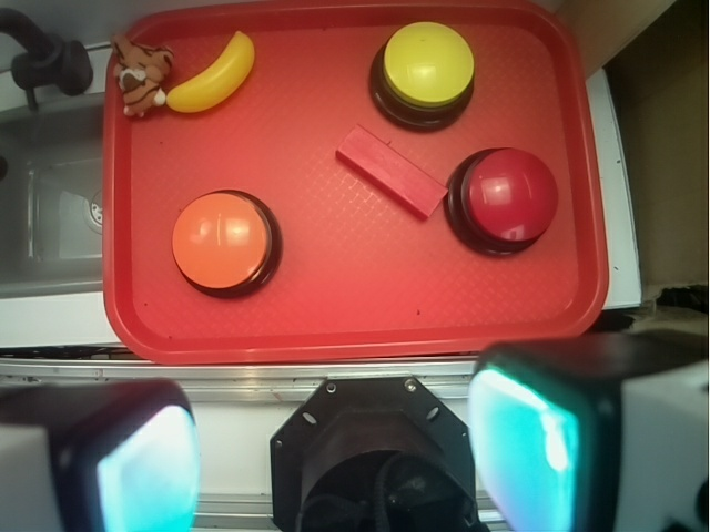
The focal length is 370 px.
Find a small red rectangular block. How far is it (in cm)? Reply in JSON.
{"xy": [392, 171], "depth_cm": 29.0}
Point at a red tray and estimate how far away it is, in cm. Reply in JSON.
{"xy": [333, 310], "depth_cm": 29.8}
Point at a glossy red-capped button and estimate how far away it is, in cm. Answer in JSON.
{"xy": [510, 196], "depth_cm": 27.0}
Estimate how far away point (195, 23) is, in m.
0.295
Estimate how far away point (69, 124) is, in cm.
31.7
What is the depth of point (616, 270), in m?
0.299
